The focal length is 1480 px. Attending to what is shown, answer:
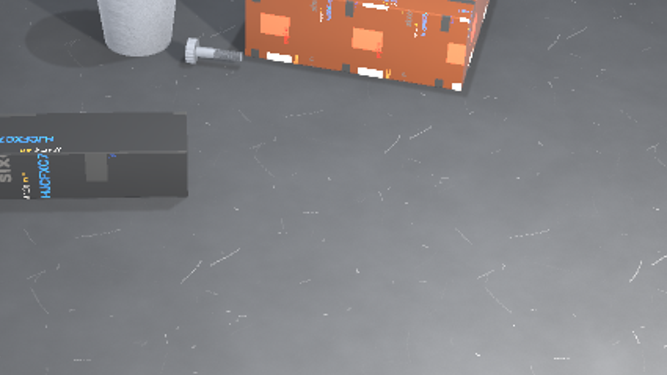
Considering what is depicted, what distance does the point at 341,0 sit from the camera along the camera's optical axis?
110.8cm

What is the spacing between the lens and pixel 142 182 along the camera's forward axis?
3.265 ft

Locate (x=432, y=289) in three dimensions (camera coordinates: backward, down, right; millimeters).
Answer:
(-941, 65, 62)

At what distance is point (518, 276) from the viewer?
0.95m

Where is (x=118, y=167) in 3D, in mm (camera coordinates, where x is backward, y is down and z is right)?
(-986, -14, -144)

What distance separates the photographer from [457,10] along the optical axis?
1.10m

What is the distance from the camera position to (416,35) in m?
1.11

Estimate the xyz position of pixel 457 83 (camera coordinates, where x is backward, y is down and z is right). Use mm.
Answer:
(-1127, -78, 94)

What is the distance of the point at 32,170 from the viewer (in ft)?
3.22

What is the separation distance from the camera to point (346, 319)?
91.4cm

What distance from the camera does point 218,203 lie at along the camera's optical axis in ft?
3.29

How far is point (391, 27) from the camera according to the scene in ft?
3.65
